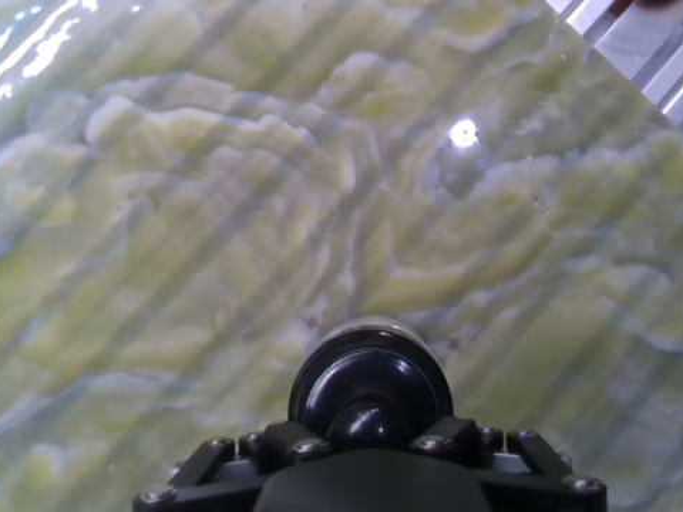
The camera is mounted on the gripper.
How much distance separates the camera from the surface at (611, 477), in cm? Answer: 35.8 centimeters
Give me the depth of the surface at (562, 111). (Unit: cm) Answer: 37.1 centimeters
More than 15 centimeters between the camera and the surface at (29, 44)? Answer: yes
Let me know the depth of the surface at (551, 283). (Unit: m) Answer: 0.364 meters
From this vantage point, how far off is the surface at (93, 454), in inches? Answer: 13.7 inches
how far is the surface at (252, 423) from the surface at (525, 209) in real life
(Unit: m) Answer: 0.194 meters
